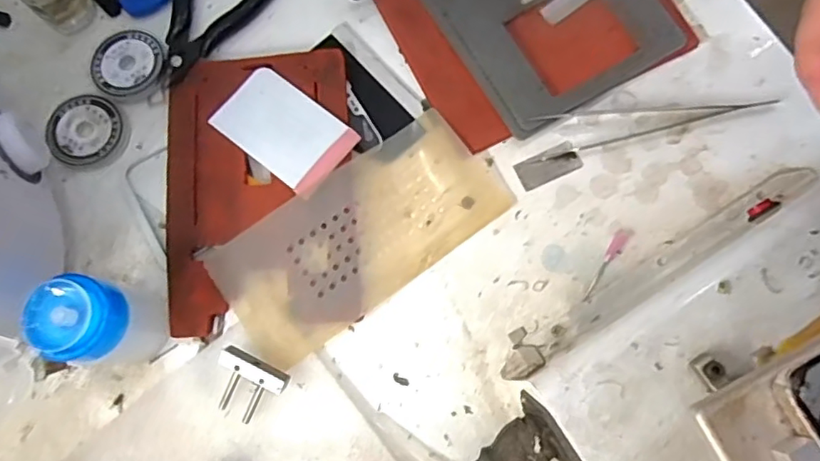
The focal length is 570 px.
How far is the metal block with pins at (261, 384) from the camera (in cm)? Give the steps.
Opposite edges: (219, 355), (283, 390)
Physical span across the view ≈ 4.0 cm
Span in pixels = √((283 − 219)² + (390 − 355)²) = 73 px
Depth = focal length × physical span / span in pixels = 570 × 4.0 / 73 = 31.2 cm
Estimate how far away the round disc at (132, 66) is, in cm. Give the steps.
Opposite edges: (90, 63), (164, 63)
Physical span across the view ≈ 4.7 cm
Span in pixels = 164 − 90 = 74 px
Depth = focal length × physical span / span in pixels = 570 × 4.7 / 74 = 36.2 cm
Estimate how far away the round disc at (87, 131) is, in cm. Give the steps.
Opposite edges: (44, 130), (130, 130)
Physical span across the view ≈ 5.3 cm
Span in pixels = 130 − 44 = 86 px
Depth = focal length × physical span / span in pixels = 570 × 5.3 / 86 = 35.1 cm
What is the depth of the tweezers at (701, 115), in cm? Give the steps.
Opposite edges: (527, 160), (779, 101)
Physical span across the view ≈ 15.8 cm
Span in pixels = √((779 − 527)² + (160 − 101)²) = 259 px
Depth = focal length × physical span / span in pixels = 570 × 15.8 / 259 = 34.8 cm
